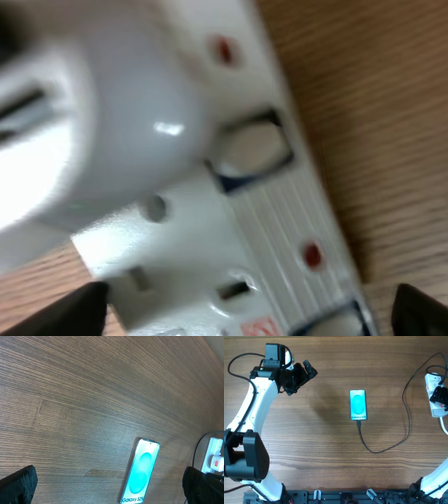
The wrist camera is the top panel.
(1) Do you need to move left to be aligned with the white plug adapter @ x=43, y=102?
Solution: yep
